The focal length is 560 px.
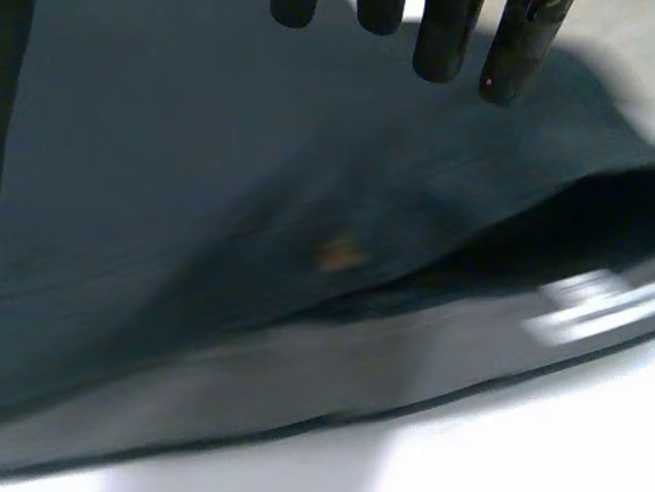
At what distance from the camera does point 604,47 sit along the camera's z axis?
62.7 centimetres

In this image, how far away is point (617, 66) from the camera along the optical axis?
0.631 metres

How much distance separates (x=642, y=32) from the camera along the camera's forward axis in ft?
1.987

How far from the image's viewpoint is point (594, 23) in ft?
2.033
